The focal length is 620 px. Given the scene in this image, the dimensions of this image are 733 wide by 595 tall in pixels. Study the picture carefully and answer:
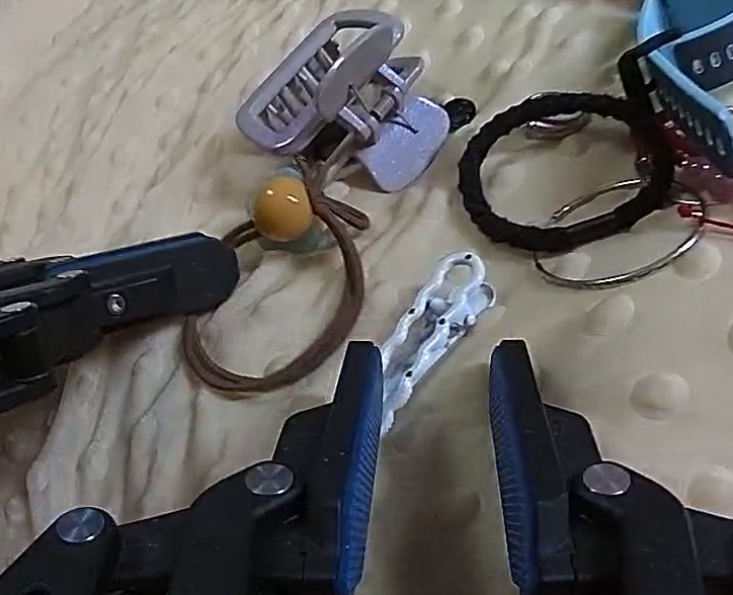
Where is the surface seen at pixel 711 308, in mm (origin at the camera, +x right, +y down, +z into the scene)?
(68, 4, 111)

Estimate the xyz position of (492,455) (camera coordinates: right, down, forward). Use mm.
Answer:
(23, 31, 115)

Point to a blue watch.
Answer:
(721, 15)

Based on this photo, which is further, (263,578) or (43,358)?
(43,358)

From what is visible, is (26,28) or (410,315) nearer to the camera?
(410,315)

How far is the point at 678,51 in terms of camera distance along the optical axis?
14.5cm

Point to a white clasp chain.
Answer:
(437, 314)

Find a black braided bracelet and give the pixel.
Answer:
(544,177)

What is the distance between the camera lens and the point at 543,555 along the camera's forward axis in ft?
0.231

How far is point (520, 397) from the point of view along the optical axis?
0.101m

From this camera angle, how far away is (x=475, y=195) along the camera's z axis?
0.161m

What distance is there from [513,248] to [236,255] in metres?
0.075

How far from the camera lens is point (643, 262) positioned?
12.4 cm

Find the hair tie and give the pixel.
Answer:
(321, 319)

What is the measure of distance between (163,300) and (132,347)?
0.080 feet

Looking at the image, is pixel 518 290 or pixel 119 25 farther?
pixel 119 25

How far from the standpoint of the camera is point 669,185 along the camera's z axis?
0.449ft

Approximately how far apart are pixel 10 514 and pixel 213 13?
241 millimetres

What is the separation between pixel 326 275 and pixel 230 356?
33mm

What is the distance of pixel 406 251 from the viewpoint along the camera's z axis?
0.528 ft

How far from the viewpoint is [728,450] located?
98 millimetres
